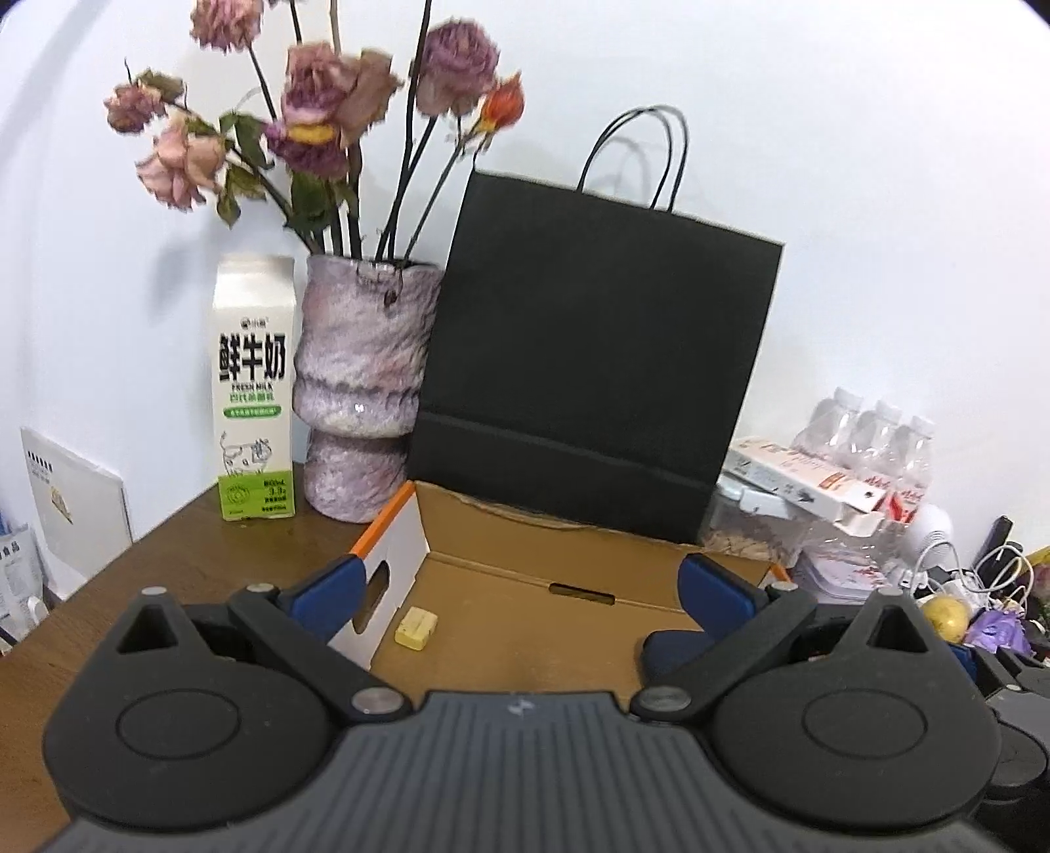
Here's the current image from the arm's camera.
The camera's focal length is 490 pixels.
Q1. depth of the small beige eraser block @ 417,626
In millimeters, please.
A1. Estimated at 325 millimeters.

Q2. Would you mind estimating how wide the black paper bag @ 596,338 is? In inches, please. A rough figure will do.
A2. 10 inches wide.

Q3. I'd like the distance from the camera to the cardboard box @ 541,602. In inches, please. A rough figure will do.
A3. 16 inches or so.

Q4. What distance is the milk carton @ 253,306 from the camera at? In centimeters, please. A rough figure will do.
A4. I'd estimate 34 centimeters.

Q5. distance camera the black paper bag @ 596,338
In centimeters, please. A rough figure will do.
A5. The black paper bag @ 596,338 sits about 37 centimeters away.

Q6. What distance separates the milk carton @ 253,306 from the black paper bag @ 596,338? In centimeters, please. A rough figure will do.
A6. Looks like 27 centimeters.

